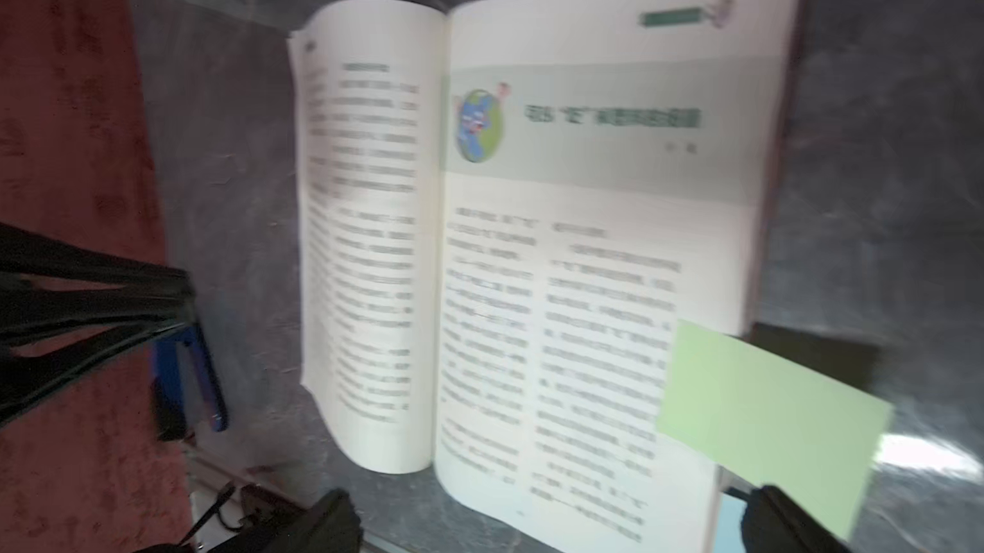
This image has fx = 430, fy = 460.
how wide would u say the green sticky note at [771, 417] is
The estimated width of the green sticky note at [771, 417] is 54 mm.
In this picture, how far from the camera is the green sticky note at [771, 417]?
The green sticky note at [771, 417] has a depth from the camera of 178 mm.
